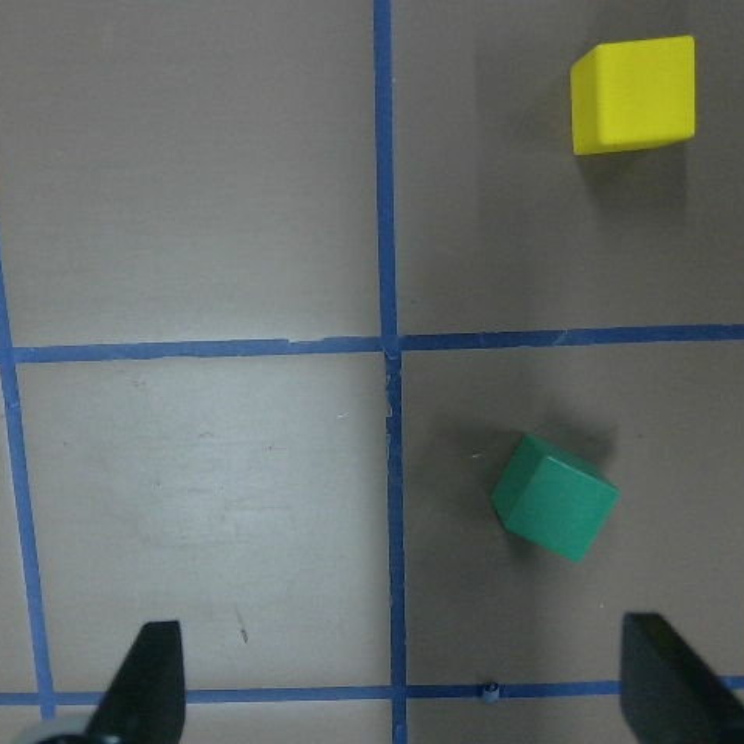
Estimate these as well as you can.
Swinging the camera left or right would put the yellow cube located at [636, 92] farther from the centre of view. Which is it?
Left.

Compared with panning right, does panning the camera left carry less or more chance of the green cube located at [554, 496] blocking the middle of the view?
Less.

